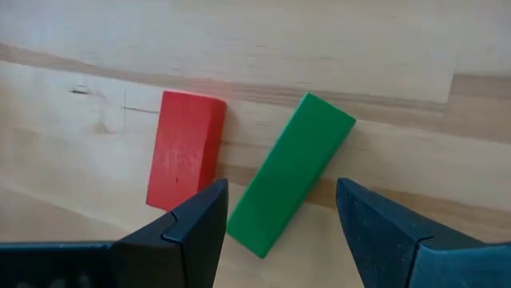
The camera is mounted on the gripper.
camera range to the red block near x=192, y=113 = 13.0 centimetres.
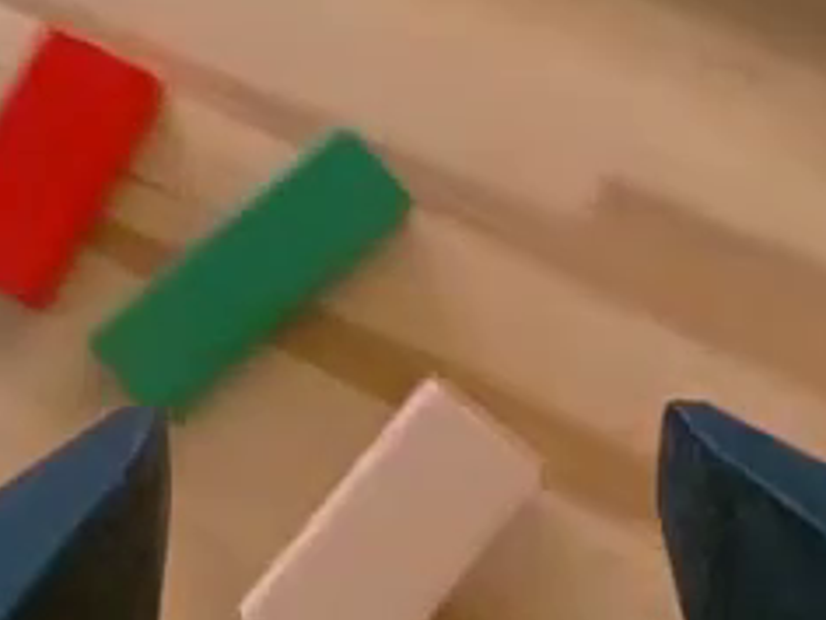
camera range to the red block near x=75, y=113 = 26.0 centimetres.
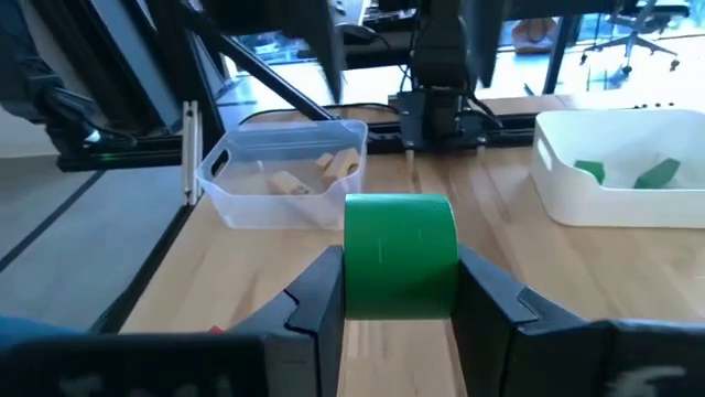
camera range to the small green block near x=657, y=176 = 43.4 centimetres.
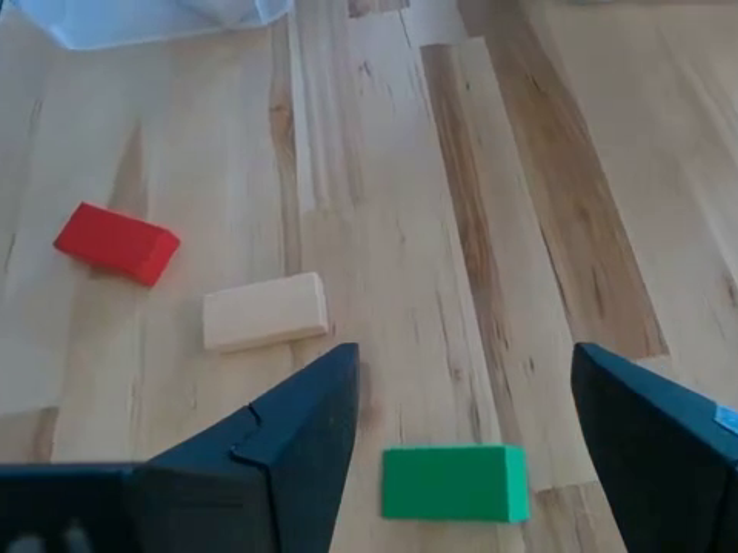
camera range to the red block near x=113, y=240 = 27.7 centimetres.
